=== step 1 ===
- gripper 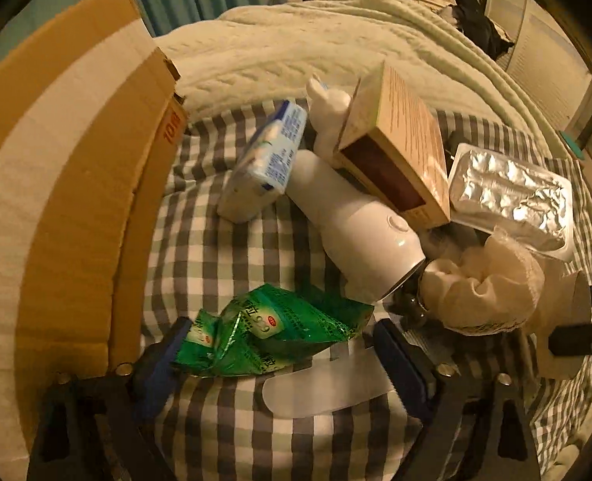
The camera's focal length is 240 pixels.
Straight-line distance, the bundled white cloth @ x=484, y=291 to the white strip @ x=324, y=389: 3.6 inches.
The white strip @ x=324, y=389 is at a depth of 3.8 inches.
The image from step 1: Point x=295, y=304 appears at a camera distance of 3.8 inches.
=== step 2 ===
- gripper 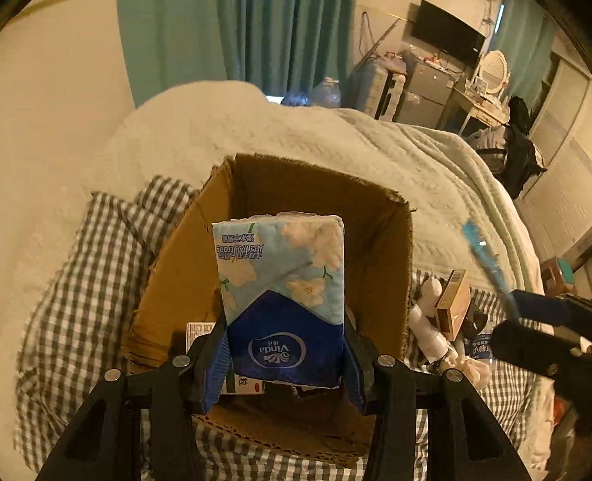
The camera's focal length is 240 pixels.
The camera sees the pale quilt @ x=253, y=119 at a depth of 20.9 inches.
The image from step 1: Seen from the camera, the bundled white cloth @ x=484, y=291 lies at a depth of 3.5 inches.
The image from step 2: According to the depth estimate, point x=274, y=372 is 3.6 inches from the camera.
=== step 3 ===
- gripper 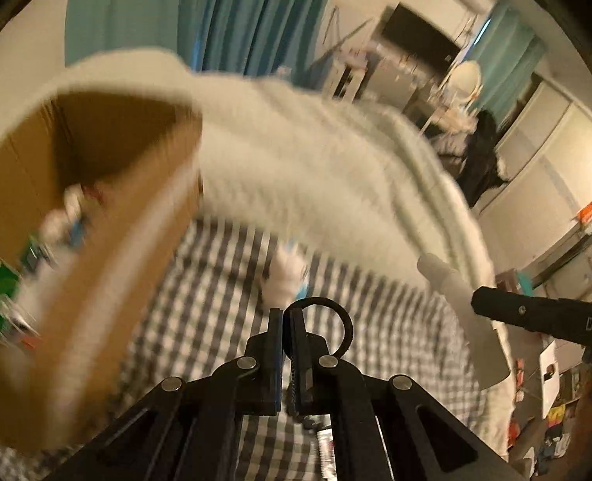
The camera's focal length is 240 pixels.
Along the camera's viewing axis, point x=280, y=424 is 6.9 inches out.
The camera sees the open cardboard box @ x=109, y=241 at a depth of 3.9 inches.
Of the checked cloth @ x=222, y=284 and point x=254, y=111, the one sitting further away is point x=254, y=111.
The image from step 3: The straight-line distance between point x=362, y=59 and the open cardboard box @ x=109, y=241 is 82.3 inches.
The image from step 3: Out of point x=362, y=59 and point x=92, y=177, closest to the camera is point x=92, y=177.
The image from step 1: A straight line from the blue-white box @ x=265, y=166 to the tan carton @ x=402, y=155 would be 2.5 inches long.
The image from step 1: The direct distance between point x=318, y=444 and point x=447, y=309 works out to 3.7 inches.
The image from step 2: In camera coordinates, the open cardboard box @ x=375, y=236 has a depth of 12.8 inches.
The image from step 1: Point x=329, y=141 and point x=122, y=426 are 6.7 inches apart.
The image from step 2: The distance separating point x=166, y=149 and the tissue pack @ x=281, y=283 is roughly 18.7 inches.
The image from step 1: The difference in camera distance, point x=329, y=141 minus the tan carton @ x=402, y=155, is 1.9 inches.
